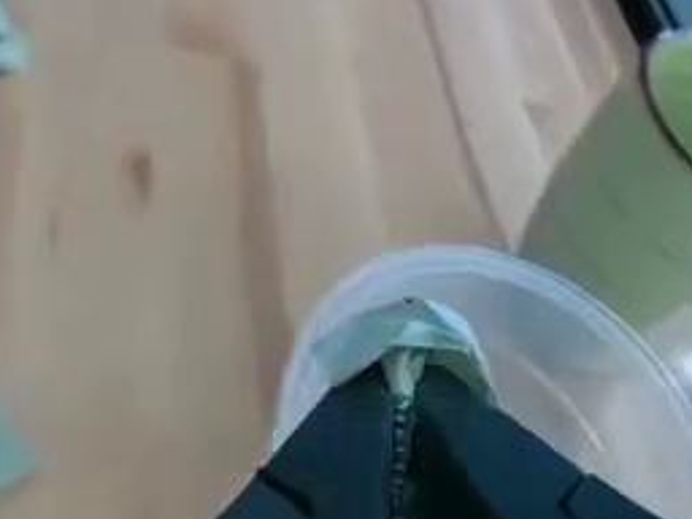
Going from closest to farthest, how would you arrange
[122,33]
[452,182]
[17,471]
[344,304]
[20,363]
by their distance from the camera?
[344,304], [17,471], [20,363], [122,33], [452,182]

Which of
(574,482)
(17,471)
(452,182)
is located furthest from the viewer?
(452,182)

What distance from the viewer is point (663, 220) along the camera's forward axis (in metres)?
0.257

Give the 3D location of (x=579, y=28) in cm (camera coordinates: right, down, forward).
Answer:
(12.7, -12.5, 48.0)

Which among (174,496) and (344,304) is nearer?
(344,304)

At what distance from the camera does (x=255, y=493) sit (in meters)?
0.073

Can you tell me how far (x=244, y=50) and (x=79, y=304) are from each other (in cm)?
14.5

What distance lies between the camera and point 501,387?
0.779 ft

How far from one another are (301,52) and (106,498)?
0.213 m

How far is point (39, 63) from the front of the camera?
315mm

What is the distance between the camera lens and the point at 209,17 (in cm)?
36.7

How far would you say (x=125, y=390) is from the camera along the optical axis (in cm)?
25.4

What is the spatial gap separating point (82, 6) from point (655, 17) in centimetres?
31.8

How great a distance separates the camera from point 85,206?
0.938 ft

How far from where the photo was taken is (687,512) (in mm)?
205

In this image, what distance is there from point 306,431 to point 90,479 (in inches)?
6.52

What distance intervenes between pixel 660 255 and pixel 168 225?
0.156 metres

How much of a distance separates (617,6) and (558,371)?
34.8 cm

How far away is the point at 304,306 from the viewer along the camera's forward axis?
29.6 centimetres

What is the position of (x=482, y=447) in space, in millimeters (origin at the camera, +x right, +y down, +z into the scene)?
(13, 18, 84)

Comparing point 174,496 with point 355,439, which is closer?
point 355,439

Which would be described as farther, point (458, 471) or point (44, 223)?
point (44, 223)

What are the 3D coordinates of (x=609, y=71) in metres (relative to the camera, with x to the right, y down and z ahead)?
(0.138, -0.099, 0.465)
